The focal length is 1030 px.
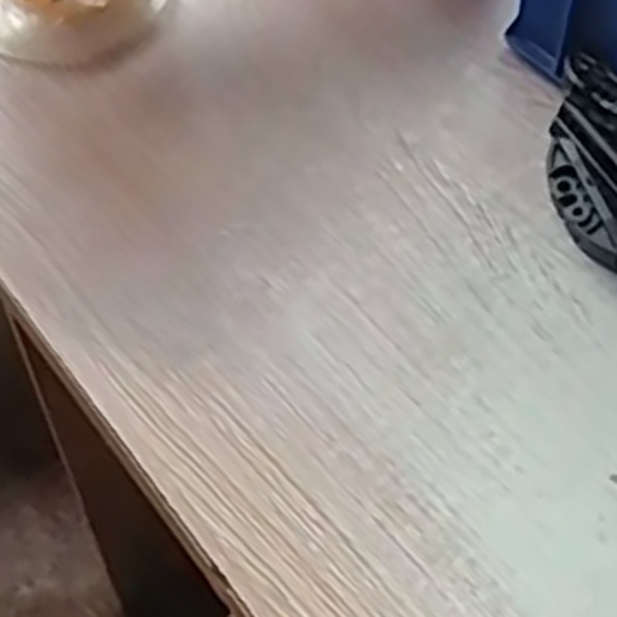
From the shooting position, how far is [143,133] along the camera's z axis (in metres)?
0.529

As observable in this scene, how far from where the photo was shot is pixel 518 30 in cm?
55.6

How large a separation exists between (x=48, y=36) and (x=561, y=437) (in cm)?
33.3

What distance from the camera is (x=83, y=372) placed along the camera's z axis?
43.9cm

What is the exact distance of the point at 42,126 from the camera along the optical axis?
0.531 metres

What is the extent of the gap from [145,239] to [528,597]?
234mm

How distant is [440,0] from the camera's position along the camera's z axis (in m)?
0.601

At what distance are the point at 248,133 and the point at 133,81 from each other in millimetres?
73

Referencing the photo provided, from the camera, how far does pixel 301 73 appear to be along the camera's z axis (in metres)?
0.551

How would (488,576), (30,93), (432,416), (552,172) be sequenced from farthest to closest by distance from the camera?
(30,93), (552,172), (432,416), (488,576)

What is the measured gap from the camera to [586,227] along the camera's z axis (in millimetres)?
471

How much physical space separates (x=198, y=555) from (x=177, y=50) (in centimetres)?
28.4

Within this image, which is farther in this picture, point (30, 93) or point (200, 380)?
point (30, 93)

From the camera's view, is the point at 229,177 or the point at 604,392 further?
the point at 229,177

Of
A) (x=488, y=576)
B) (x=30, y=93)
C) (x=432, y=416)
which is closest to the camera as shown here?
(x=488, y=576)

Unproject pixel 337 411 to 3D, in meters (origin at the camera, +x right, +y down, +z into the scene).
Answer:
(0.012, 0.043, 0.431)

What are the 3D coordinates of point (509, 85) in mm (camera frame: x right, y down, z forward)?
(109, -121, 548)

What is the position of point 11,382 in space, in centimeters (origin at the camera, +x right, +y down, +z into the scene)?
(-33.3, 8.2, 119.5)

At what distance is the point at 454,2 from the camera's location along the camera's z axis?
0.603 metres

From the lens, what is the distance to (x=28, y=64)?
56.1 cm

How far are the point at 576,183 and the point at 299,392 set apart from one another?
16.7cm

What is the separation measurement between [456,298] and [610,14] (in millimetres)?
159
